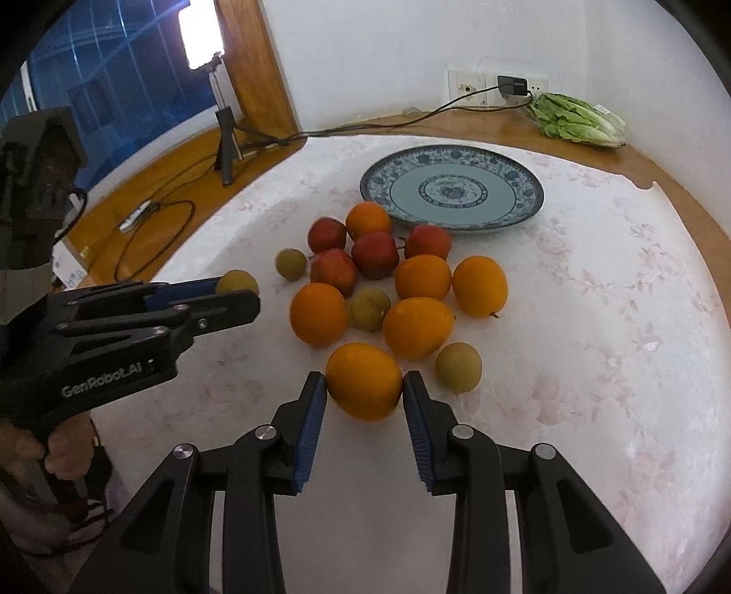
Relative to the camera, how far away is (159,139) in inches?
18.82

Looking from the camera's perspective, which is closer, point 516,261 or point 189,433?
point 189,433

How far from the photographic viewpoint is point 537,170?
26.2cm

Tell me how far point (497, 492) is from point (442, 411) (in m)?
0.039

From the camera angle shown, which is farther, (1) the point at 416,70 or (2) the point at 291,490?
(1) the point at 416,70

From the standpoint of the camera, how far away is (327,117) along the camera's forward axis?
0.485 metres

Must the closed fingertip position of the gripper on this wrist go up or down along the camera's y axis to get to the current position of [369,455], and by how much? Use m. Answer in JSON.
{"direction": "down", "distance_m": 0.037}

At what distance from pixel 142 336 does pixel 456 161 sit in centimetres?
32.4

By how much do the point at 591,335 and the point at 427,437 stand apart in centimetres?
14.1

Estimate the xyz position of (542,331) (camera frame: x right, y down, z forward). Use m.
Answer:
(0.108, 0.015, 0.147)

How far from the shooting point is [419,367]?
151 mm

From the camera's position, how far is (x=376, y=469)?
122 millimetres

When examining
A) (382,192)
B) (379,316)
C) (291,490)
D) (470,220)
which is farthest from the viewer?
(382,192)

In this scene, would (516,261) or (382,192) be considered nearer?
(516,261)

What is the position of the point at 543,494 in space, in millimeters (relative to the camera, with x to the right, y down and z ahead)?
(44, 46, 47)

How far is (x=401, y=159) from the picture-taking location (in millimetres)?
287

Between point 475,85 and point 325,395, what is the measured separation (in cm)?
66.1

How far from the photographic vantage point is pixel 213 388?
0.535 feet

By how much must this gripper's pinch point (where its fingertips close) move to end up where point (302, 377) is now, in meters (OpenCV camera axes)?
(-0.038, 0.005, 0.030)

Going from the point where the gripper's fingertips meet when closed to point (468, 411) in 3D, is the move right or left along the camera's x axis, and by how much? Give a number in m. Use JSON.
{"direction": "right", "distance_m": 0.052}

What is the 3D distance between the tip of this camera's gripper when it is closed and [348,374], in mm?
22

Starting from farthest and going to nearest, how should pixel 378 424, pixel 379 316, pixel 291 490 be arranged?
pixel 379 316 → pixel 378 424 → pixel 291 490

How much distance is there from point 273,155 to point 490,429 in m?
0.533

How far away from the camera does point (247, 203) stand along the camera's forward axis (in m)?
0.316

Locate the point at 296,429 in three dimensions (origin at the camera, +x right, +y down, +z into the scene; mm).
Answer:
(-21, 38, 80)

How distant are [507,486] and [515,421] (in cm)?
7.0

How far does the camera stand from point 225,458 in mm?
67
